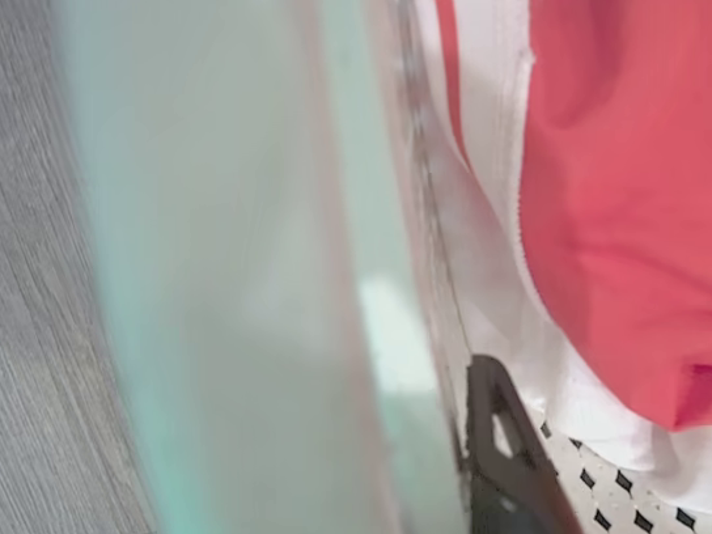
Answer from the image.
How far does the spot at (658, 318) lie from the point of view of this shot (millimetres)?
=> 117
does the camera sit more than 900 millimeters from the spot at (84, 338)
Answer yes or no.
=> No
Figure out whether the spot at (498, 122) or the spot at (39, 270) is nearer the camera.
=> spot at (498, 122)
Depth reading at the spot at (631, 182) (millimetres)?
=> 106
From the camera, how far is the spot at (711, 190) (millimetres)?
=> 107
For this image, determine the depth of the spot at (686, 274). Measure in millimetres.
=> 112
